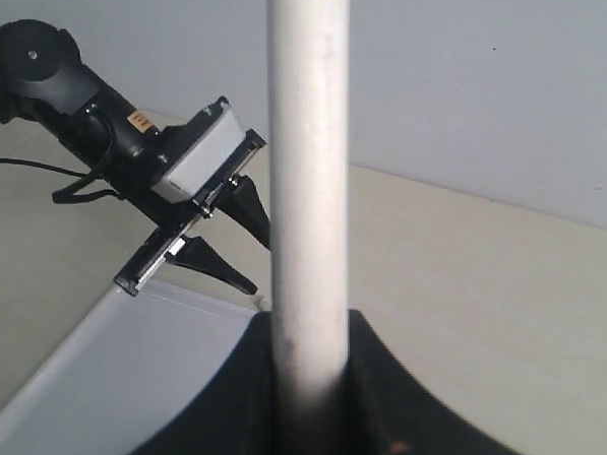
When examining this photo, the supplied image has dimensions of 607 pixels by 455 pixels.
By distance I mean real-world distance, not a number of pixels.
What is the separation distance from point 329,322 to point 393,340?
37.5 centimetres

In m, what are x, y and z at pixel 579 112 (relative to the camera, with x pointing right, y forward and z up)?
(0.222, 0.407, 0.093)

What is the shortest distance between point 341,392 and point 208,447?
1.07 inches

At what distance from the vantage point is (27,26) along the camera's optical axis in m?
0.328

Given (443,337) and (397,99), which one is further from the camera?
(397,99)

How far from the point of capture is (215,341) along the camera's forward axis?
0.460m

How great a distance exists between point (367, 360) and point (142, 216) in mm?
575

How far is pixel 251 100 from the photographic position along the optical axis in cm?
64.7

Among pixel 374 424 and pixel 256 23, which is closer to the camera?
pixel 374 424

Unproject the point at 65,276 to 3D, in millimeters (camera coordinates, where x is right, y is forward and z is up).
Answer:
(-272, 576, -56)

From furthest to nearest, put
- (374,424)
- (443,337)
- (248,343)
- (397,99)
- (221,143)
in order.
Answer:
(397,99) → (443,337) → (221,143) → (248,343) → (374,424)

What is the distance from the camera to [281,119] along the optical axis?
0.079 meters

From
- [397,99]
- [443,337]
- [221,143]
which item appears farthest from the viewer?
[397,99]

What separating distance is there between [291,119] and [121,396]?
0.430 meters

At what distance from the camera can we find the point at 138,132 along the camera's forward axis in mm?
353

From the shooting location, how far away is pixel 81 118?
1.128 feet

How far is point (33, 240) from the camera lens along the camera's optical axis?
0.640 m

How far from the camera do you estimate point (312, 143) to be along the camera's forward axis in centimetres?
7.9

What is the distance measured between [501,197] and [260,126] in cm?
32.1

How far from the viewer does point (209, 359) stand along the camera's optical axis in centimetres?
44.8

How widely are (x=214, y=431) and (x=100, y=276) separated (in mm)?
537

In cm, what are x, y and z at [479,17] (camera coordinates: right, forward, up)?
(14.0, 39.7, 16.7)

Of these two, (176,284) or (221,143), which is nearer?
(221,143)
